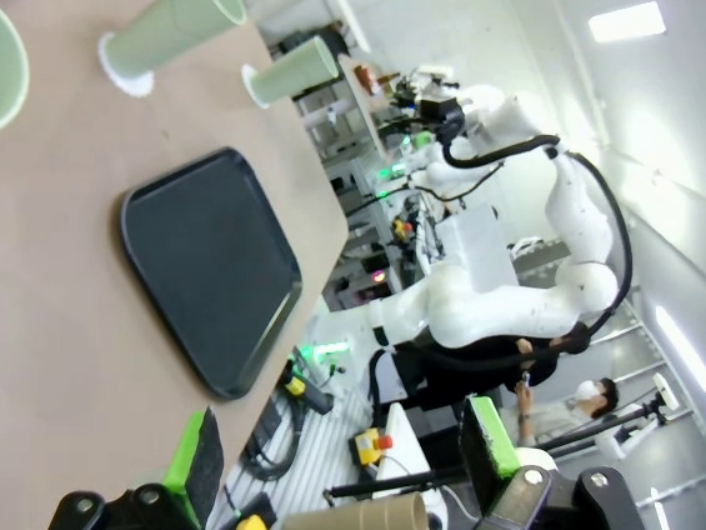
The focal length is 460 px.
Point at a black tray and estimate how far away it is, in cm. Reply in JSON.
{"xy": [213, 259], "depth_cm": 56.4}
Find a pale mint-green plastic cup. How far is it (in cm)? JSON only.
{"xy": [201, 5], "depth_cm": 42.0}
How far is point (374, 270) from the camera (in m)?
2.498
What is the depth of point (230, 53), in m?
0.817
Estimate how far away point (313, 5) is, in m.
3.611
